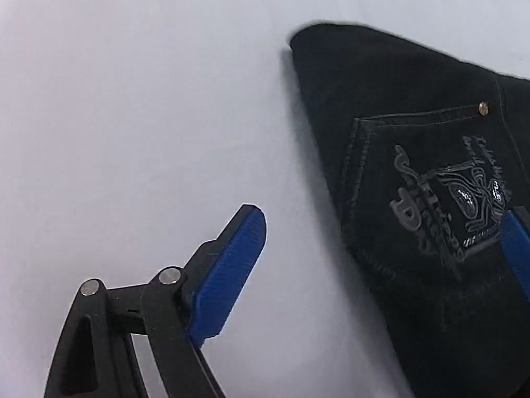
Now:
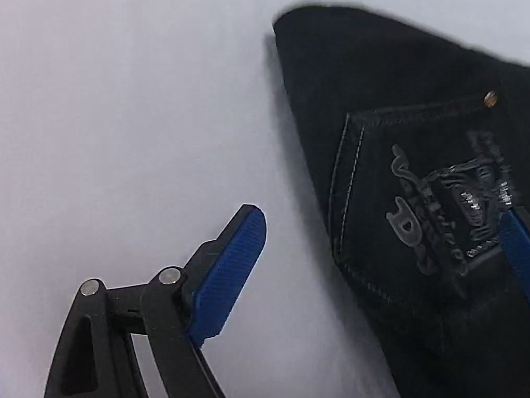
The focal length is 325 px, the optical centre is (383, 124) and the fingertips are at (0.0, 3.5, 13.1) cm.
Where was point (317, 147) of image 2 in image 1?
[329, 146]
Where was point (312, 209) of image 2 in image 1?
[324, 202]
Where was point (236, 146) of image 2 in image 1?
[256, 146]
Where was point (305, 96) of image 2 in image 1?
[319, 103]
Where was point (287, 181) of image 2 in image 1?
[302, 176]
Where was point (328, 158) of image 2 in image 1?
[339, 155]
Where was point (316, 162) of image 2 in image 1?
[328, 159]
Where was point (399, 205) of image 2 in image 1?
[402, 196]
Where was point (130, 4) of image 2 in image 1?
[155, 17]
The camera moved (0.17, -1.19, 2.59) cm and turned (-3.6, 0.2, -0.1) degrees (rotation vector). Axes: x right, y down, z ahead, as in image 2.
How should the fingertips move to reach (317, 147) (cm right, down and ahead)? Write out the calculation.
Match in image 1: (329, 146)
Lens distortion: small
Without the rotation = (329, 146) rotated by (3.6, -0.2, 0.1) degrees = (328, 125)
Parallax in y = 125 − 147 = -22 px
Pixels from centre = 125 − 124 = 1 px
Depth = (focal length × move down − pixels from centre × move ahead) ÷ parallax = (325 × (-1.19) − 1 × 2.59) ÷ (-22) = (-386.75 − 2.59) ÷ (-22) = -389.34 ÷ (-22) = 17.7 cm
Right of the camera = (x − centre x) × depth ÷ focal length = (317 − 383) × 17.7 ÷ 325 = -3.6 cm
Down from the camera = (y − centre y) × depth ÷ focal length = (147 − 124) × 17.7 ÷ 325 = 1.3 cm
Offset = (right, down, depth) − fingertips = (-3.6, 1.3, 17.7) − (0.0, 3.5, 13.1) = (-3.6, -2.2, 4.6) cm
Would closing now pinch that exact spot? no
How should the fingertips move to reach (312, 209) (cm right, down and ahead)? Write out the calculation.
Match in image 1: (324, 202)
Lens distortion: small
Without the rotation = (324, 202) rotated by (3.6, -0.2, 0.1) degrees = (323, 181)
Parallax in y = 181 − 209 = -28 px
Pixels from centre = 181 − 124 = 57 px
Depth = (focal length × move down − pixels from centre × move ahead) ÷ parallax = (325 × (-1.19) − 57 × 2.59) ÷ (-28) = (-386.75 − 147.63) ÷ (-28) = -534.38 ÷ (-28) = 19.1 cm
Right of the camera ≈ -4.3 cm
Down from the camera ≈ 5.2 cm
Offset = (right, down, depth) − fingertips = (-4.3, 5.2, 19.1) − (0.0, 3.5, 13.1) = (-4.3, 1.7, 6.0) cm
Would closing now pinch that exact spot? no
